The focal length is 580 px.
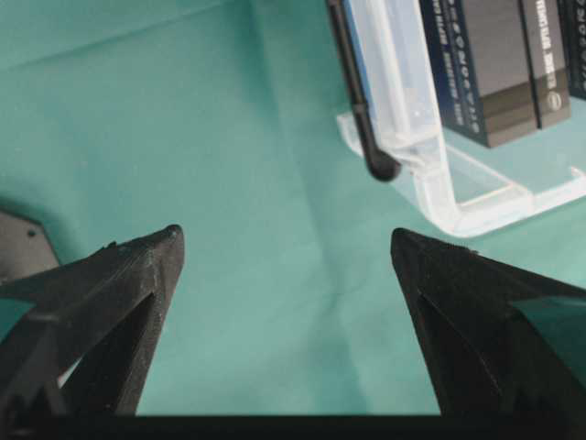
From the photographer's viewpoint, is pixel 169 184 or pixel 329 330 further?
pixel 329 330

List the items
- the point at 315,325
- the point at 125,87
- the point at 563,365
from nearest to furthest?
the point at 563,365, the point at 125,87, the point at 315,325

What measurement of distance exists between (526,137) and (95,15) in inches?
11.01

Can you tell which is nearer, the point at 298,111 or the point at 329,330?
the point at 298,111

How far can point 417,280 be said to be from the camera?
14.2 centimetres

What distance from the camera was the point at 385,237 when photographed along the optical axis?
18.83 inches

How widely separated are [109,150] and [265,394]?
0.249m

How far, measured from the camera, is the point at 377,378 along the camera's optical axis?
1.733 ft

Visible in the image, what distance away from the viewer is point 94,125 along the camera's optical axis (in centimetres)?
39.3

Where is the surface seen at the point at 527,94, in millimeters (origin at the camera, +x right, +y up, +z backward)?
(138, 68, -328)

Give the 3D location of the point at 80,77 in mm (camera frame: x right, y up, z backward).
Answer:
(-133, 90, -380)

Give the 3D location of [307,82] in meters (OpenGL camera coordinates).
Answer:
(0.017, 0.095, -0.417)

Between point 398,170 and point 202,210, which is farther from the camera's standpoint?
point 202,210

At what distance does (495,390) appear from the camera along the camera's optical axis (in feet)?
0.399

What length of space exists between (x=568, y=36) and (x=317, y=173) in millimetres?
191

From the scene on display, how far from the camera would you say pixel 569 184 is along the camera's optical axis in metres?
0.299

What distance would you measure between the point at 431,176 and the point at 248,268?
212mm

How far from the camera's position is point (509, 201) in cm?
29.7

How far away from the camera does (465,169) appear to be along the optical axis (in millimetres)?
342

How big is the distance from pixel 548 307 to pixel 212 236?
1.173ft

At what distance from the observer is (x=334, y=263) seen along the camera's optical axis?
475mm

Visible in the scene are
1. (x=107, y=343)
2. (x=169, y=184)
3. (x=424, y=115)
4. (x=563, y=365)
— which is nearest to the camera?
(x=563, y=365)

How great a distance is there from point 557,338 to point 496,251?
0.443 meters
